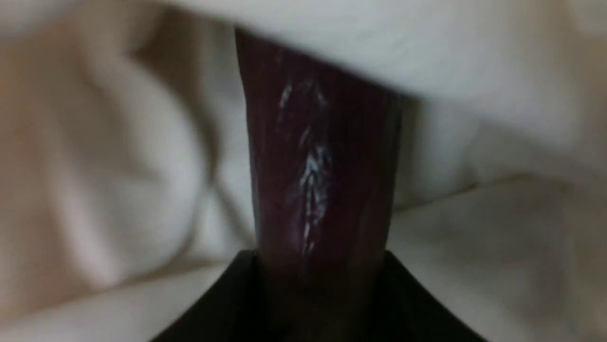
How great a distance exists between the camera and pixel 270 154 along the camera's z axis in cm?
8.3

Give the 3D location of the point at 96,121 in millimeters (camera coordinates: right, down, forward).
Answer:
(-63, -16, 130)

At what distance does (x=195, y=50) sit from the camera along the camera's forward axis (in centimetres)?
13.0

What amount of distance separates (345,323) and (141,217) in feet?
0.24

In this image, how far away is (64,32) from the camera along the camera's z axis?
4.92 inches

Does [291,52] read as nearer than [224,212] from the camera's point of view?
Yes

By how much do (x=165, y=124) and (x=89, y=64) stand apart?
0.03m

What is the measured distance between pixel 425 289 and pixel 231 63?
8.7cm

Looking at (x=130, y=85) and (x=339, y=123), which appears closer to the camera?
(x=339, y=123)

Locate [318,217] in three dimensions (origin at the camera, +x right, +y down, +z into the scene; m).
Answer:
(0.003, 0.008, 0.083)

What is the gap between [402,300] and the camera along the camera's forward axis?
0.286 feet

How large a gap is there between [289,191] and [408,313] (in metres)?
0.03

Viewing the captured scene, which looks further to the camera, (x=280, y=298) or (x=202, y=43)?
(x=202, y=43)

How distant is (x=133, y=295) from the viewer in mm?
127

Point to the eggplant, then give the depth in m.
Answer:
(317, 180), 0.081 m

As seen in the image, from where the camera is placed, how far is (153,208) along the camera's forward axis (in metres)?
0.13

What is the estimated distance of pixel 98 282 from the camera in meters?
0.13

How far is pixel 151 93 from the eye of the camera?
0.418ft
